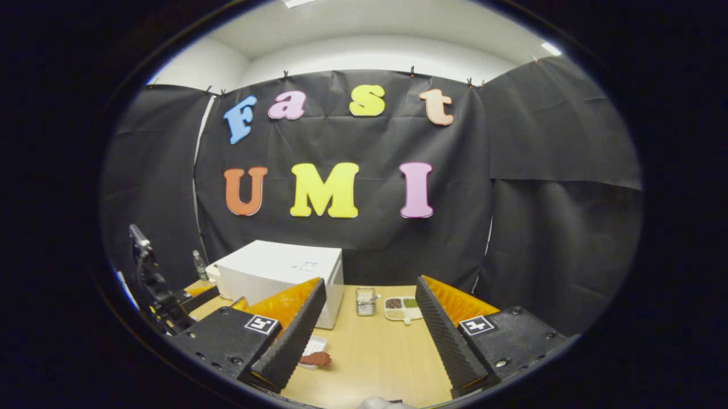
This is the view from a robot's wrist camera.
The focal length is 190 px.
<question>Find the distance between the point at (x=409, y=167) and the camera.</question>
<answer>I'd say 855 millimeters.</answer>
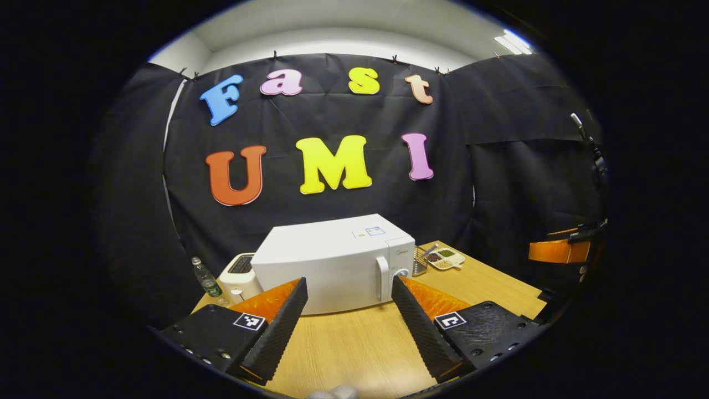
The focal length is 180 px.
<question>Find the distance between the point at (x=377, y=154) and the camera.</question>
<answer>I'd say 850 millimeters.</answer>
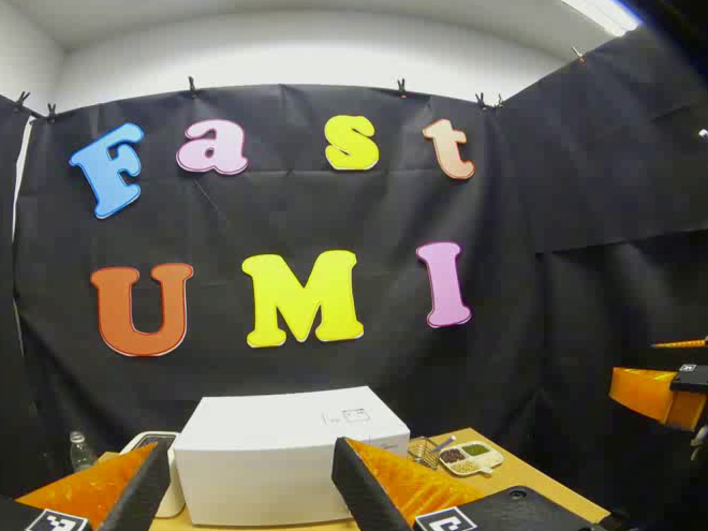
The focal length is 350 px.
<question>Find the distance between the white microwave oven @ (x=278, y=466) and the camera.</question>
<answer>I'd say 441 millimeters.</answer>
